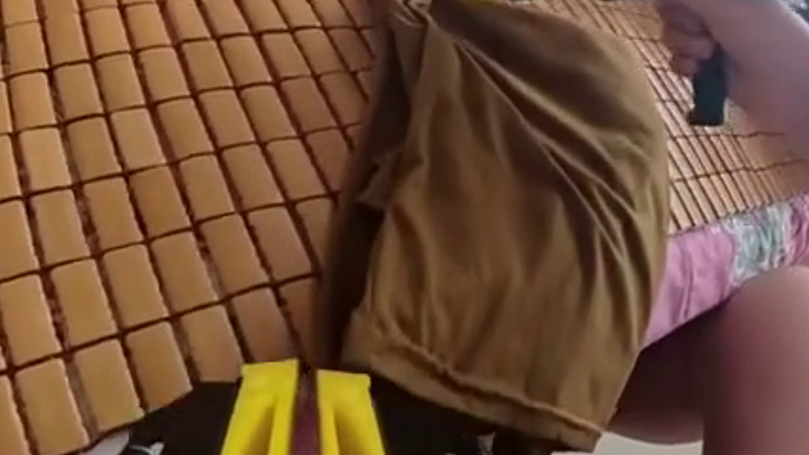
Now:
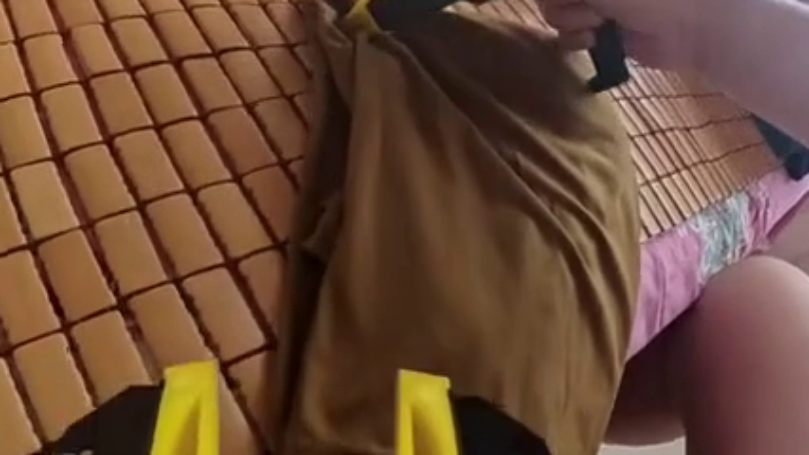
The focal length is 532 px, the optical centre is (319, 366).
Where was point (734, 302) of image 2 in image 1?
[763, 305]
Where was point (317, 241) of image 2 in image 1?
[371, 194]
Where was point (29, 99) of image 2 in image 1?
[128, 56]
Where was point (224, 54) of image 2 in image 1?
[298, 30]
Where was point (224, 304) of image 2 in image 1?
[281, 236]
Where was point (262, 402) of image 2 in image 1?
[306, 320]
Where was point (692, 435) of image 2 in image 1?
[709, 426]
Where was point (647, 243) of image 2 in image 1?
[675, 234]
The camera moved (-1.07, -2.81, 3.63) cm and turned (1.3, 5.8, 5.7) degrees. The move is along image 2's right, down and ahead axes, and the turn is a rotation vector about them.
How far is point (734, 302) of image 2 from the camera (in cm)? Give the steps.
Same point in image 1: (763, 305)
Lens distortion: too large to triangulate
Estimated depth ≈ 36.8 cm
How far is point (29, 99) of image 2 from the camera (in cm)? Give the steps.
Same point in image 1: (128, 56)
Lens distortion: too large to triangulate
Estimated depth ≈ 20.8 cm
